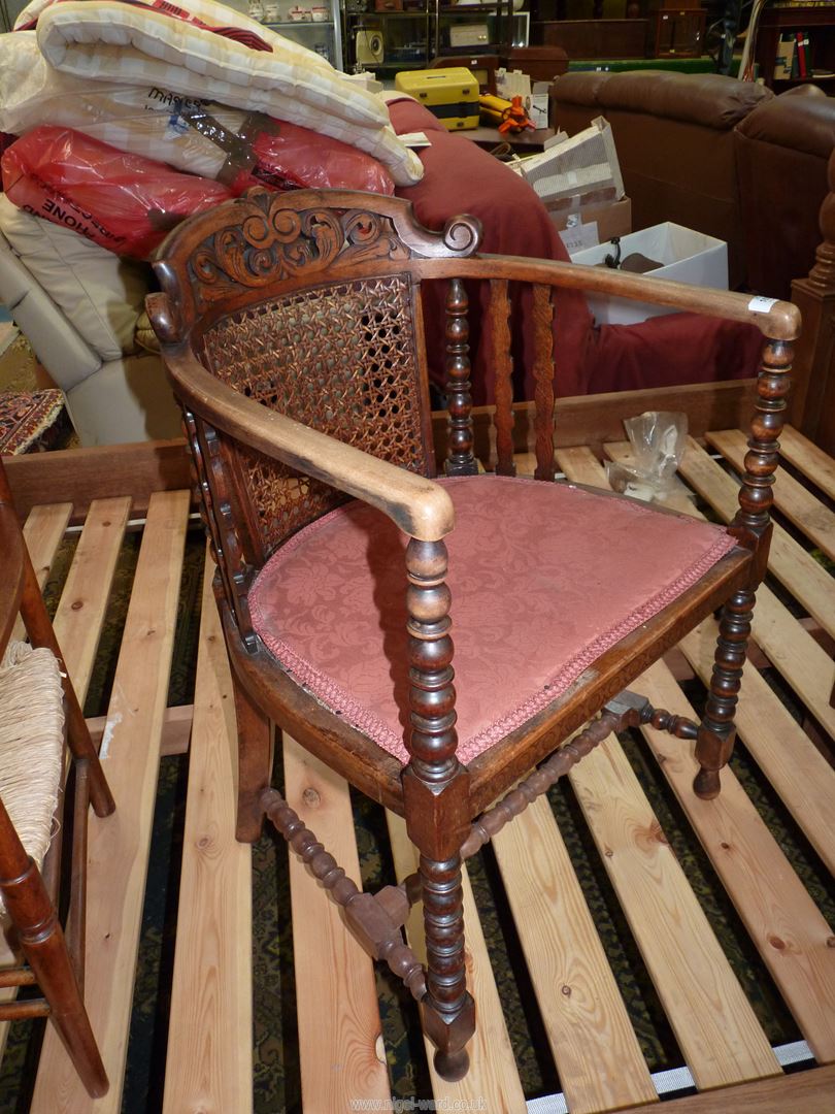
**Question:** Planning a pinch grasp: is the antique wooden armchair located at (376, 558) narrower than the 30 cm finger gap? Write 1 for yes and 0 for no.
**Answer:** 0

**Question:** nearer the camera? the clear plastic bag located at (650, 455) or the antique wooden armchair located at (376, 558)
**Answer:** The antique wooden armchair.

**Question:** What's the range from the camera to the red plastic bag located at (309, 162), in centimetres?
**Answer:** 196.3 cm.

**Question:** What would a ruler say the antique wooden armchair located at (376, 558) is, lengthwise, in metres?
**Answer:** 0.941 m.

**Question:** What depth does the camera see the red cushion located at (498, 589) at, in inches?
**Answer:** 52.8 in.

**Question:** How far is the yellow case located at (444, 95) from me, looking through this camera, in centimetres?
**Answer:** 383.6 cm.

